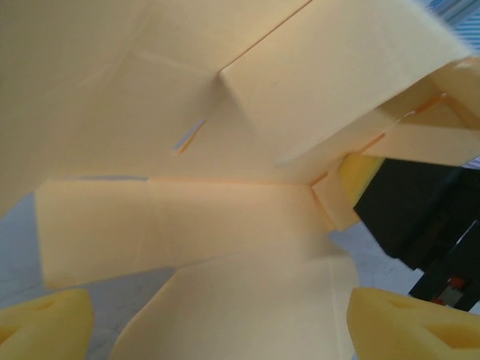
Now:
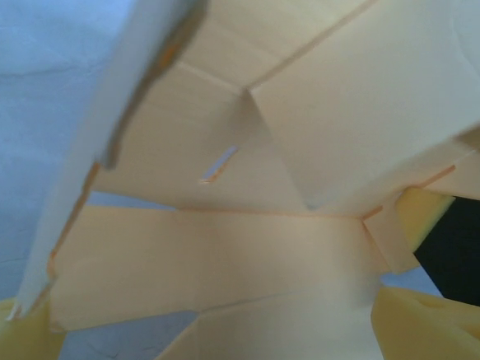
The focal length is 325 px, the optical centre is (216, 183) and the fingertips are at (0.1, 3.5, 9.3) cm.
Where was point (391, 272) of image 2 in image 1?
[336, 229]
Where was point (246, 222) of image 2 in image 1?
[211, 189]
